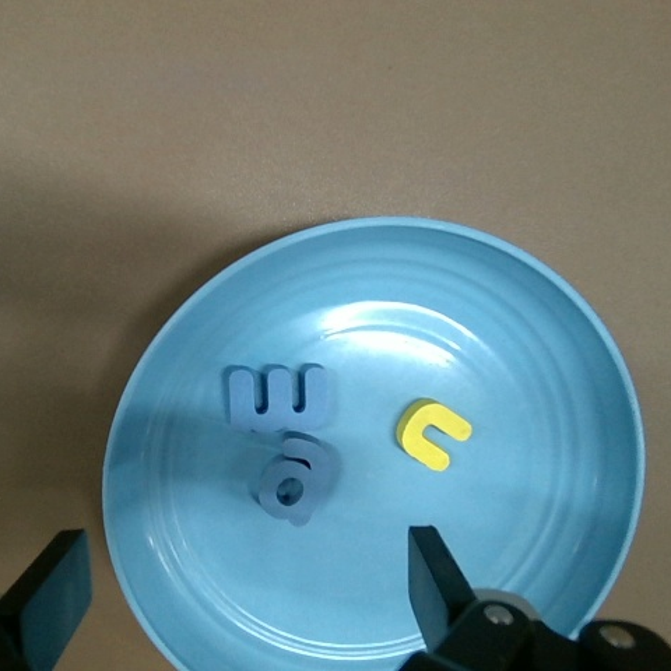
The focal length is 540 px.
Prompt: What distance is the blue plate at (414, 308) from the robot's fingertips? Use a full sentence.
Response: The blue plate at (414, 308) sits 101 mm from the gripper's fingertips.

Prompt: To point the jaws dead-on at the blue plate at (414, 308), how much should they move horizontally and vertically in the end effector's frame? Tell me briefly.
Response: Go 60 mm right and 66 mm up.

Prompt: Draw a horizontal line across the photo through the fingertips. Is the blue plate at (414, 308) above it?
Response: Yes.

